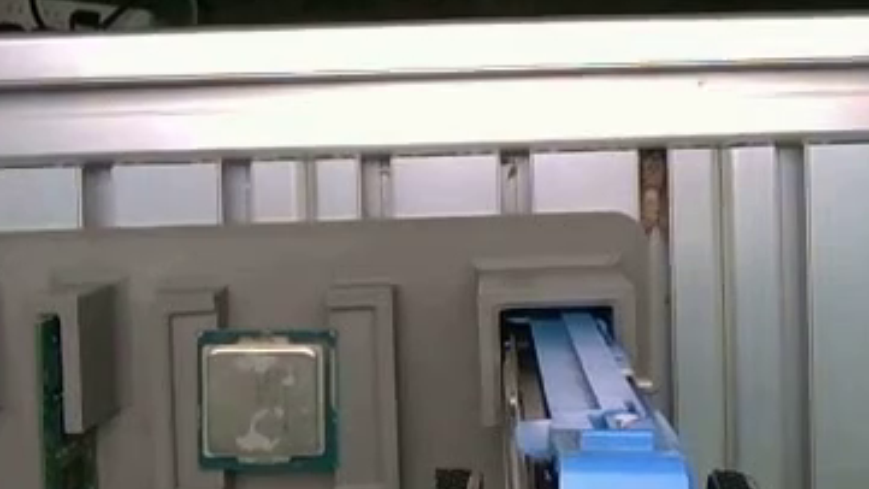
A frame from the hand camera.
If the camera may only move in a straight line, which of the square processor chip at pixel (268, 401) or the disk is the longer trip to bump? the square processor chip
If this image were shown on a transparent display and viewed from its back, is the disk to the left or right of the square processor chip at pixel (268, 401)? left
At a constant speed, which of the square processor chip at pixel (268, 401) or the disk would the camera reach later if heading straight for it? the square processor chip
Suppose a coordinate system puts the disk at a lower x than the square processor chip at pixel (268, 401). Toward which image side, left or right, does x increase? left
